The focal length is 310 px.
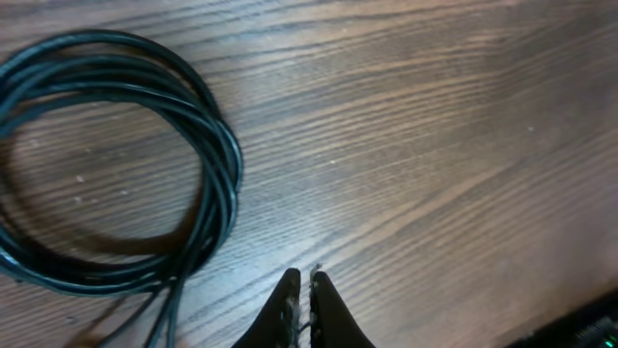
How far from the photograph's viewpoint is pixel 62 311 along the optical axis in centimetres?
16.5

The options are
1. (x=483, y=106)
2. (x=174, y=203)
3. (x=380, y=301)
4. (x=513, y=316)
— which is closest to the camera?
(x=174, y=203)

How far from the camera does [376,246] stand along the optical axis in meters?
0.219

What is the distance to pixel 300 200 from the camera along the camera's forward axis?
0.621 ft

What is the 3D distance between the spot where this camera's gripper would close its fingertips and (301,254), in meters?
0.108

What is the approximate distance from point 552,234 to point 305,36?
281 mm

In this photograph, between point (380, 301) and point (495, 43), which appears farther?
point (380, 301)

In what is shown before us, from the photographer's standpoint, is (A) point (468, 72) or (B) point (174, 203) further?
(A) point (468, 72)

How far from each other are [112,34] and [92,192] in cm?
7.5

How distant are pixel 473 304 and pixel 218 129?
0.871 ft

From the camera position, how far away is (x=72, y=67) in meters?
0.127

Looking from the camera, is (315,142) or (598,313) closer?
(315,142)

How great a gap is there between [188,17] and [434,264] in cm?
23.1

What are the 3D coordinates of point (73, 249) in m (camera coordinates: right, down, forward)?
(-0.120, 0.038, 0.158)

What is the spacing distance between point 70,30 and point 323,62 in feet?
0.372

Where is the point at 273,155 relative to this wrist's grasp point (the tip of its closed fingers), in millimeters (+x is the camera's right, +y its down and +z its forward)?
(-19, -45, 80)

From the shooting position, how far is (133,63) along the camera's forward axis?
13.4 cm

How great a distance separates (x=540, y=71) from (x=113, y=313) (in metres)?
0.313

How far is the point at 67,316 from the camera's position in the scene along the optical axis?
0.167 meters

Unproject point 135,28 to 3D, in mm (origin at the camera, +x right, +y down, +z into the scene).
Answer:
(-77, -64, 137)

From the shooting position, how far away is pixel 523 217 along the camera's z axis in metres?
0.260

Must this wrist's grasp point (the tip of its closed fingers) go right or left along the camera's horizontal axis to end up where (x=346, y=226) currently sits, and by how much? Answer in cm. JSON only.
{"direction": "right", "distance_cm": 2.5}

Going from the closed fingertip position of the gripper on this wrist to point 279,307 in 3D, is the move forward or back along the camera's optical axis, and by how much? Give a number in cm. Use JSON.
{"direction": "back", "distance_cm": 2.7}

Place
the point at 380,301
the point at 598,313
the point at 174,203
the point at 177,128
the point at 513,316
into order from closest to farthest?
the point at 177,128 < the point at 174,203 < the point at 380,301 < the point at 513,316 < the point at 598,313

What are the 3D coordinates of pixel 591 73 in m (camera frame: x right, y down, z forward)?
(0.211, -0.076, 0.232)

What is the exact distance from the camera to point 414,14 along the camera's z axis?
0.574ft

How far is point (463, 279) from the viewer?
0.854 feet
